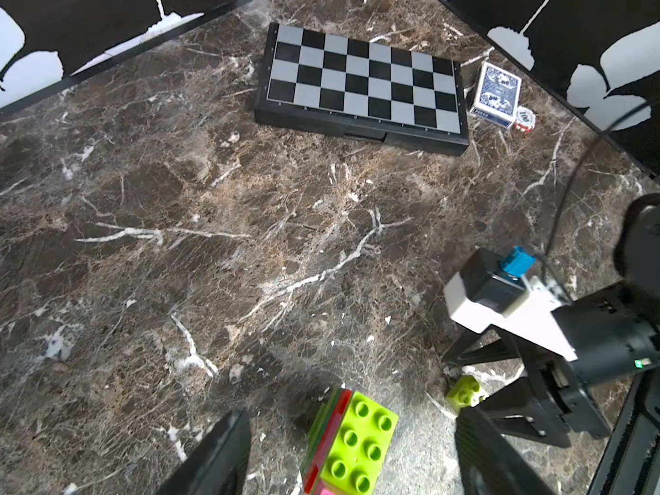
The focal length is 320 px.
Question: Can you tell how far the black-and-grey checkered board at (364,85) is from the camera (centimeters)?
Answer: The black-and-grey checkered board at (364,85) sits about 42.0 cm away.

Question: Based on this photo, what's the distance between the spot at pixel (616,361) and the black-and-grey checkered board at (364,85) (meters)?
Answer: I'd say 0.381 m.

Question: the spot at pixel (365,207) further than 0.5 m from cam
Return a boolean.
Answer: False

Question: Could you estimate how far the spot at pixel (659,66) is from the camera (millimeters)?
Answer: 462 mm from the camera.

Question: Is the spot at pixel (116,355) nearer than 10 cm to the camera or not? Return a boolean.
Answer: False

